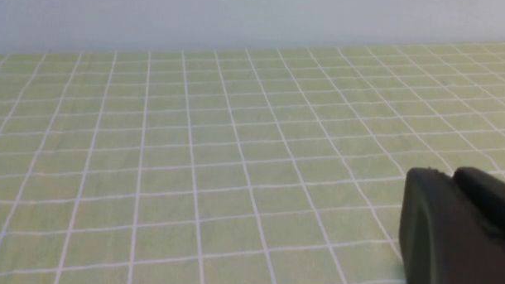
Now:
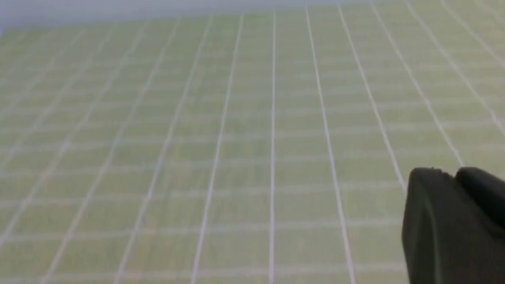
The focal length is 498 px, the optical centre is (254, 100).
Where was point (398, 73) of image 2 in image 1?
[268, 129]
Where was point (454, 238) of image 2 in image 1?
on the gripper
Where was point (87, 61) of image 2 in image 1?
out of view
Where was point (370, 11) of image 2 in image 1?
[245, 64]
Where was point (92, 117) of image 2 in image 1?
out of view
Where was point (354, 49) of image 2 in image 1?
[228, 102]
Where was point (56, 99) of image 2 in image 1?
out of view
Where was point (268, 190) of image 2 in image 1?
[126, 259]
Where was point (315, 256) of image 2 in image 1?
out of view
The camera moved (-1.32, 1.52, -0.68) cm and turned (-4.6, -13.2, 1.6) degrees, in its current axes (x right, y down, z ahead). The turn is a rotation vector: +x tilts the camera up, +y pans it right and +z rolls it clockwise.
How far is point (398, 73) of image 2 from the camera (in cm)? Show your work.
In image 1: (268, 129)
Lens distortion: small
Corrected for the turn = (268, 129) rotated by (4.6, 13.2, -1.6) degrees = (386, 87)
Parallax in y = 87 - 73 = 14 px
Pixels from centre = 87 - 100 = -13 px
Depth = (focal length * move down - pixels from centre * move ahead) / parallax = (498 * 1.52 - (-13) * (-0.68)) / 14 = (756.96 - 8.84) / 14 = 748.12 / 14 = 53.4 cm
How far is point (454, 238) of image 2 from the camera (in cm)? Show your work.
In image 1: it moves with the camera, so can't triangulate
Estimated depth ≈ 8.1 cm
